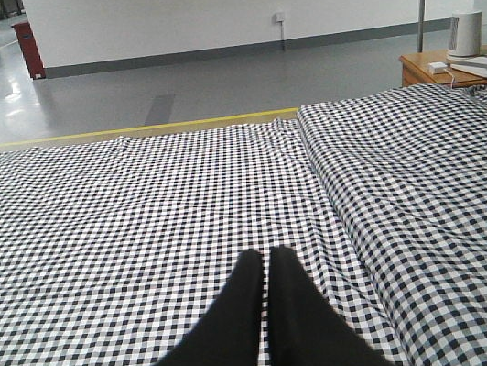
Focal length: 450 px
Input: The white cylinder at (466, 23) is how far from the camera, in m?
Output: Maybe 1.831 metres.
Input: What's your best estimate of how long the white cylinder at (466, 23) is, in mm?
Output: It's 179 millimetres long.
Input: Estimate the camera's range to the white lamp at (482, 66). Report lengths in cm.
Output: Depth: 173.2 centimetres.
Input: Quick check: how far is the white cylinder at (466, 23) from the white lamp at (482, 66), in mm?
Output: It's about 219 millimetres.
